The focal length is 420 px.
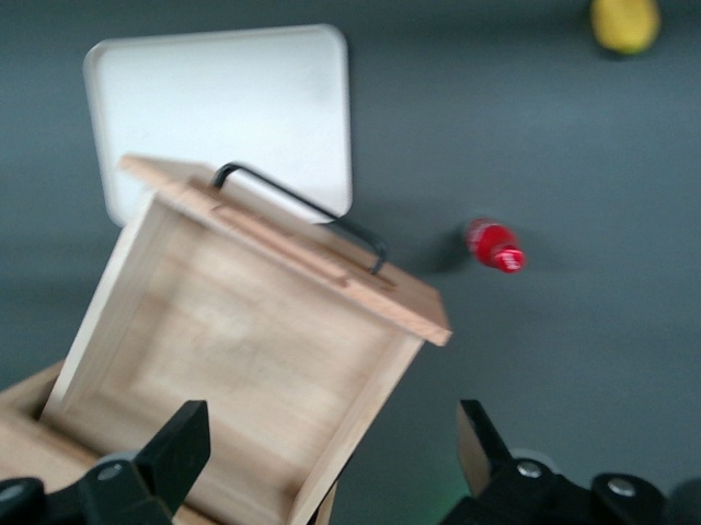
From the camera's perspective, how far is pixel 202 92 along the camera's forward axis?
0.602m

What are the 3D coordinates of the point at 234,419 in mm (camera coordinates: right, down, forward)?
(-114, 148, 398)

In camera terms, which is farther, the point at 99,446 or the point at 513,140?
the point at 513,140

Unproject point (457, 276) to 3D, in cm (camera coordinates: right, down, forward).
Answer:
(15.2, 1.9, 63.1)

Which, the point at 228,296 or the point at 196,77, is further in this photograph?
the point at 196,77

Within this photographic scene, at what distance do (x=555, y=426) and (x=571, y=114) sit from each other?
1.564 feet

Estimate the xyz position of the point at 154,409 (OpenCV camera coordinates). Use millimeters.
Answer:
(-191, 140, 400)

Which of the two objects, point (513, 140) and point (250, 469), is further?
point (513, 140)

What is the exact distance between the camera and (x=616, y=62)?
0.544 metres

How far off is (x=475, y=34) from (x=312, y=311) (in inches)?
17.12

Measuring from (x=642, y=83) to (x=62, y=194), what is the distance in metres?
0.854

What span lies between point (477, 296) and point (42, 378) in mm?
533

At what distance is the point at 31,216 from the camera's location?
2.205ft

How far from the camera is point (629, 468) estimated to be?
0.676 metres

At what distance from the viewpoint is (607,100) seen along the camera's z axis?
55.6 cm

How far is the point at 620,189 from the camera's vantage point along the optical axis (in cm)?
58.1

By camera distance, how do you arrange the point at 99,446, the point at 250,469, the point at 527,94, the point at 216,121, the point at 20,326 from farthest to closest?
the point at 20,326
the point at 216,121
the point at 527,94
the point at 250,469
the point at 99,446

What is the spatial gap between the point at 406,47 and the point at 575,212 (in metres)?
0.328

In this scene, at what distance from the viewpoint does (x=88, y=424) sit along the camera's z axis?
14.27 inches

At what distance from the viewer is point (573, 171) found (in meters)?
0.581

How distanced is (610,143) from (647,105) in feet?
0.209

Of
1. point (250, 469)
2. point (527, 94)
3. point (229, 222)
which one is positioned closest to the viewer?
point (229, 222)

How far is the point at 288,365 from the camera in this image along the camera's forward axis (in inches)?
15.31
